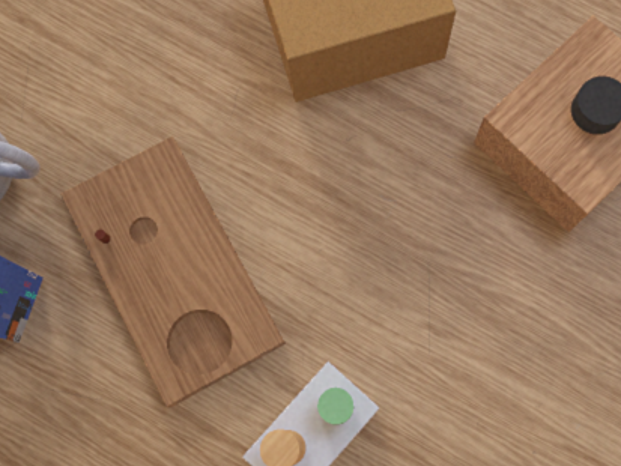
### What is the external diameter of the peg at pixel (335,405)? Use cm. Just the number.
2.0

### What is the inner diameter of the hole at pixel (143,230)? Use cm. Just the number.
1.9

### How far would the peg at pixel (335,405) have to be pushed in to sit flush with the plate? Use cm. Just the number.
2.0

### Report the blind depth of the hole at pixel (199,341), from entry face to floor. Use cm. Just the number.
0.9

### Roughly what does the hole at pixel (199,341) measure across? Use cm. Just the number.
4.3

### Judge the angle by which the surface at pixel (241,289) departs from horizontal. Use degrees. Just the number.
0

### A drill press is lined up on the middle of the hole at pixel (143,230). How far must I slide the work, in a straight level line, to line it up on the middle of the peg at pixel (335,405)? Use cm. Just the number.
18.0

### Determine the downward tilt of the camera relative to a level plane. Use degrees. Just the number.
75

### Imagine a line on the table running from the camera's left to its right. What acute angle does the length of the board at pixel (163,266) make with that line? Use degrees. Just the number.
61

